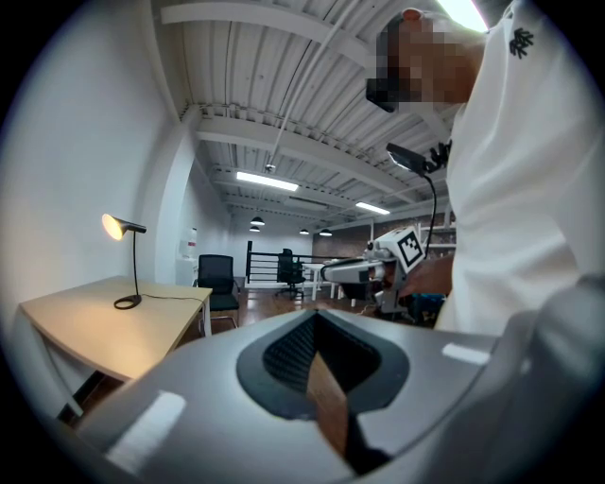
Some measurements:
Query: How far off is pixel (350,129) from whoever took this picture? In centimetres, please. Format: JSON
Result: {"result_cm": 162.0}
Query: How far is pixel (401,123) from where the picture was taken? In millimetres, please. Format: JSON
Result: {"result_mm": 1282}
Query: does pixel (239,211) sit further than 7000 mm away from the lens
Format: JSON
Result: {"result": false}
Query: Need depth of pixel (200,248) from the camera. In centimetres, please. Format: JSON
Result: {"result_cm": 274.4}
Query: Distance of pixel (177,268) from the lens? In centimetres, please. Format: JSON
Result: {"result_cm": 150.7}
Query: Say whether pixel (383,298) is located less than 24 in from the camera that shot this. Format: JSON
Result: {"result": true}
